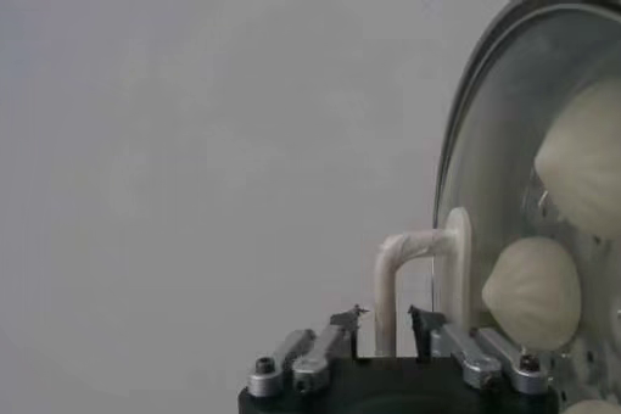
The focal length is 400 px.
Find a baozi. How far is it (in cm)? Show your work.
Location: (531, 298)
Endpoints: (500, 256), (575, 331)
Span in pixels = √((575 - 500)² + (331 - 256)²) = 106 px
Physical span ≈ 6.3 cm
Depth = focal length · physical span / span in pixels = 400 · 6.3 / 106 = 23.8 cm
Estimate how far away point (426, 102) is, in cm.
50.0
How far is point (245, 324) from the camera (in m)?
0.481
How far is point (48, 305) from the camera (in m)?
0.465
